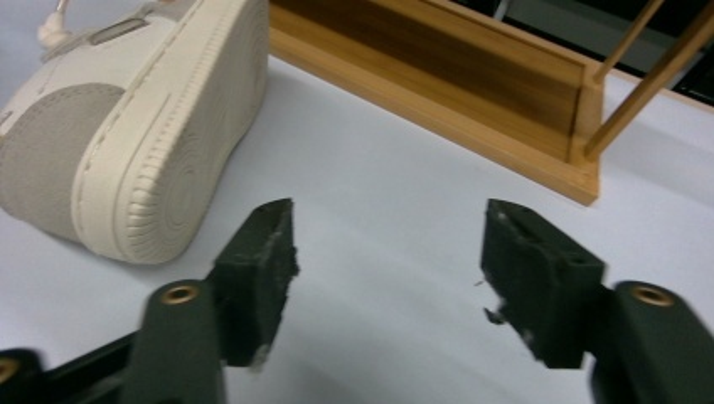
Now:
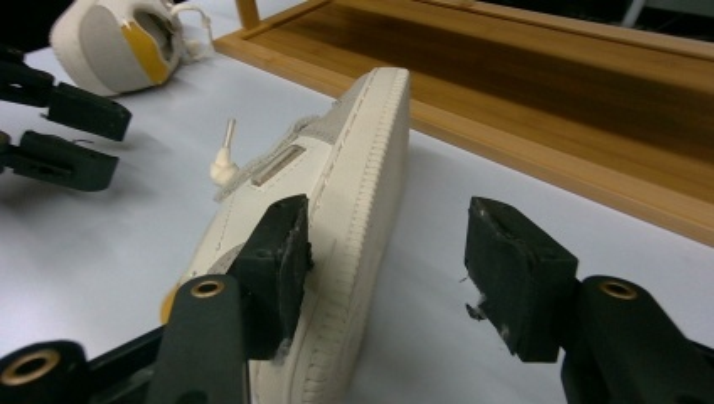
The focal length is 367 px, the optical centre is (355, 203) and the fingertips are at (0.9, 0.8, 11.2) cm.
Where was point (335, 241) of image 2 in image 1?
[170, 95]
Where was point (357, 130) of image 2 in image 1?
[204, 12]
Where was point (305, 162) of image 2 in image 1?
[147, 33]
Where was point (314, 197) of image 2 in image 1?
[152, 60]
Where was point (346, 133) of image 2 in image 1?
[191, 14]
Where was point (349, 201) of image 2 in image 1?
[187, 67]
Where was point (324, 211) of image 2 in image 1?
[161, 71]
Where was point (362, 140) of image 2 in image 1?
[207, 21]
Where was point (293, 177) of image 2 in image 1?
[133, 43]
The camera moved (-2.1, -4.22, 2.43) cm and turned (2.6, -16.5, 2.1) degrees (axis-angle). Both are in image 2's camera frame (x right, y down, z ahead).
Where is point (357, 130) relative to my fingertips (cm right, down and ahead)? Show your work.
In image 1: (204, 12)
Lens distortion: small
Without the rotation = (204, 12) rotated by (-2.6, 16.5, -2.1) degrees = (313, 49)
Disparity in y = 49 − 130 = -81 px
Pixels from centre = 49 − 203 = -154 px
Depth = (focal length × move down − pixels from centre × move ahead) ÷ disparity = (367 × (-4.22) − (-154) × 2.43) ÷ (-81) = (-1548.74 − (-374.22)) ÷ (-81) = -1174.52 ÷ (-81) = 14.5 cm
Right of the camera = (x − centre x) × depth ÷ focal length = (357 − 355) × 14.5 ÷ 367 = 0.1 cm
Down from the camera = (y − centre y) × depth ÷ focal length = (130 − 203) × 14.5 ÷ 367 = -2.9 cm
Offset = (right, down, depth) − fingertips = (0.1, -2.9, 14.5) − (0.9, 0.8, 11.2) = (-0.8, -3.7, 3.3) cm
Between the fingers? no
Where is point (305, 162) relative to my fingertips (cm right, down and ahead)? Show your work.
In image 1: (147, 33)
Lens distortion: small
Without the rotation = (147, 33) rotated by (-2.6, 16.5, -2.1) degrees = (268, 75)
Disparity in y = 75 − 162 = -87 px
Pixels from centre = 75 − 203 = -128 px
Depth = (focal length × move down − pixels from centre × move ahead) ÷ disparity = (367 × (-4.22) − (-128) × 2.43) ÷ (-87) = (-1548.74 − (-311.04)) ÷ (-87) = -1237.7 ÷ (-87) = 14.2 cm
Right of the camera = (x − centre x) × depth ÷ focal length = (305 − 355) × 14.2 ÷ 367 = -1.9 cm
Down from the camera = (y − centre y) × depth ÷ focal length = (162 − 203) × 14.2 ÷ 367 = -1.6 cm
Offset = (right, down, depth) − fingertips = (-1.9, -1.6, 14.2) − (0.9, 0.8, 11.2) = (-2.8, -2.4, 3.0) cm
Between the fingers? no
